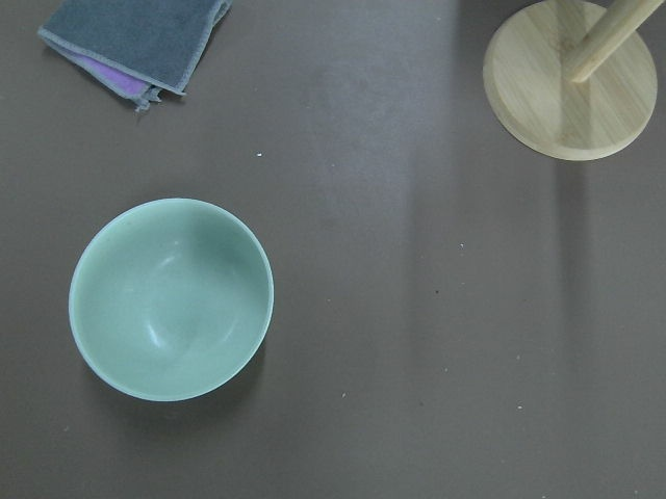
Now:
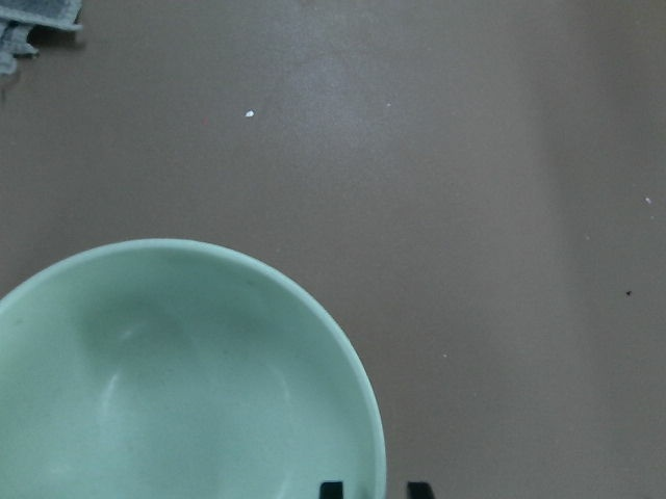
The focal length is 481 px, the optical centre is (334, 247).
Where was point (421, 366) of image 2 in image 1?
[315, 302]
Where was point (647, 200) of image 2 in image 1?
[461, 245]
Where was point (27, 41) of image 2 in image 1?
[157, 95]
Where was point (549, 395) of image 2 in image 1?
[379, 334]
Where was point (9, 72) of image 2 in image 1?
[145, 109]
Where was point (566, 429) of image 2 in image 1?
[383, 354]
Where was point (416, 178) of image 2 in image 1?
[338, 206]
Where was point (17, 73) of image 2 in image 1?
[148, 110]
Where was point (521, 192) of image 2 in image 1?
[392, 226]
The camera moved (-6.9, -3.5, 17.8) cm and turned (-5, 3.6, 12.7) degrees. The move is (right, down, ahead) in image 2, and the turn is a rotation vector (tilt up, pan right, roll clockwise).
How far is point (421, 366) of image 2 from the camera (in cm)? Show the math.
Match in image 1: (315, 302)
Lens distortion: small
With the camera's turn undone = (315, 302) rotated by (5, -3.6, -12.7) degrees = (293, 266)
Parallax in x = 293 − 421 = -128 px
Pixels from centre = 293 − 334 = -41 px
Depth = (focal length × move right − pixels from centre × move ahead) ÷ parallax = (481 × (-6.9) − (-41) × 17.8) ÷ (-128) = (-3318.9 − (-729.8)) ÷ (-128) = -2589.1 ÷ (-128) = 20.2 cm
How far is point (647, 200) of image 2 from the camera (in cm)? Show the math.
Match in image 1: (461, 245)
Lens distortion: small
With the camera's turn undone = (461, 245) rotated by (5, -3.6, -12.7) degrees = (422, 179)
Parallax in x = 422 − 647 = -225 px
Pixels from centre = 422 − 334 = 88 px
Depth = (focal length × move right − pixels from centre × move ahead) ÷ parallax = (481 × (-6.9) − 88 × 17.8) ÷ (-225) = (-3318.9 − 1566.4) ÷ (-225) = -4885.3 ÷ (-225) = 21.7 cm
